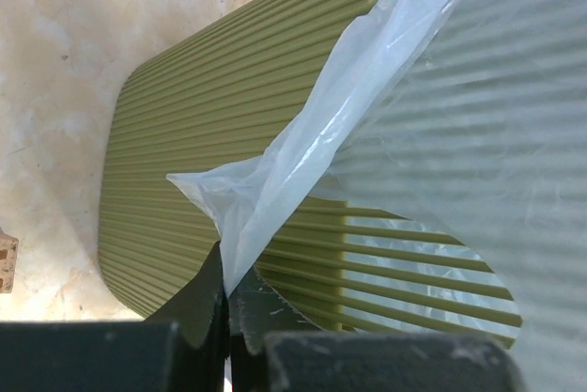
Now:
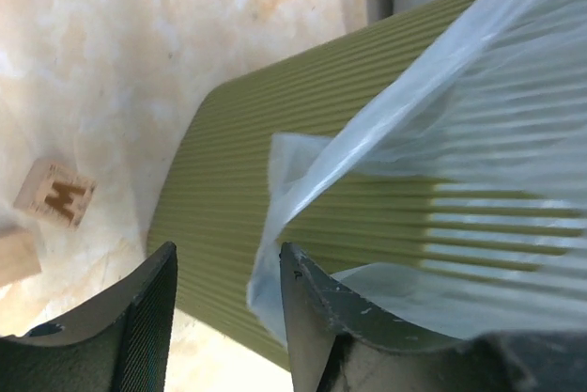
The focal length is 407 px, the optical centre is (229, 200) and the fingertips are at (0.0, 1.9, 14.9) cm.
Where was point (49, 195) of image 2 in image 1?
out of view
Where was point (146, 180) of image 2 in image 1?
[78, 203]
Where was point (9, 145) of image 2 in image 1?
out of view
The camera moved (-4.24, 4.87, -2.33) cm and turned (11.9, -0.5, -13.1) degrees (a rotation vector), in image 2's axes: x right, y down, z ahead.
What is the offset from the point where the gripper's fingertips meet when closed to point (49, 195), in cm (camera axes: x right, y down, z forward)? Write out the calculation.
Same point in image 1: out of view, so can't triangulate
Depth by eye ≈ 21.8 cm
Right of the camera = (x − centre x) × depth / focal length = (49 − 229) × 21.8 / 407 = -9.6 cm
Down from the camera = (y − centre y) × depth / focal length = (195 − 200) × 21.8 / 407 = -0.3 cm
From the fingertips = (right, down, depth) − fingertips = (-9.6, -0.3, 21.8) − (0.0, 1.9, 14.9) = (-9.6, -2.2, 6.9) cm
If I closed now, would that point be between the fingertips? no
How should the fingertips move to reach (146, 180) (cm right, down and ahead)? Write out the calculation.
Same point in image 1: (78, 203)
Lens distortion: small
With the camera's turn undone = (78, 203) rotated by (-11.9, 0.5, 13.1) degrees = (73, 253)
Disparity in x = 73 − 146 = -73 px
Pixels from centre = 73 − 229 = -156 px
Depth = (focal length × move right − pixels from centre × move ahead) / disparity = (407 × (-4.24) − (-156) × (-2.33)) / (-73) = (-1725.68 − 363.48) / (-73) = -2089.16 / (-73) = 28.6 cm
Right of the camera = (x − centre x) × depth / focal length = (146 − 229) × 28.6 / 407 = -5.8 cm
Down from the camera = (y − centre y) × depth / focal length = (180 − 200) × 28.6 / 407 = -1.4 cm
From the fingertips = (right, down, depth) − fingertips = (-5.8, -1.4, 28.6) − (0.0, 1.9, 14.9) = (-5.8, -3.3, 13.7) cm
If I closed now, would that point be between the fingertips? no
